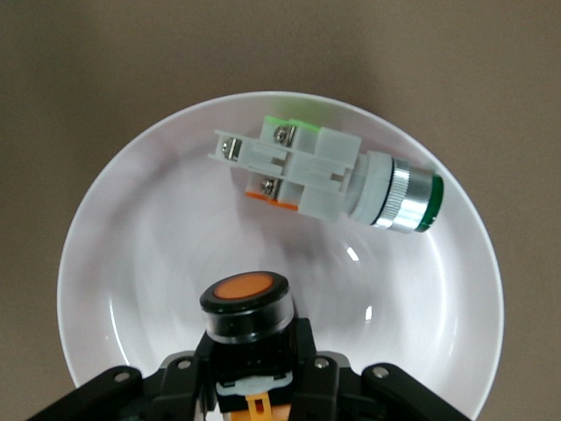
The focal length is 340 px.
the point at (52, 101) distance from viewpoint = 0.15 meters.
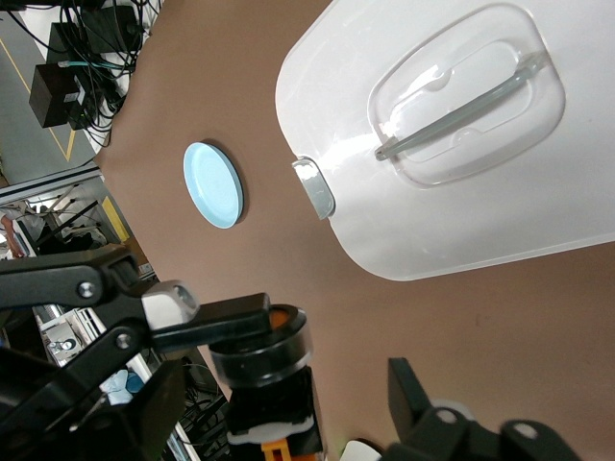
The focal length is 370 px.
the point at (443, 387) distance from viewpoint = 0.57 meters.
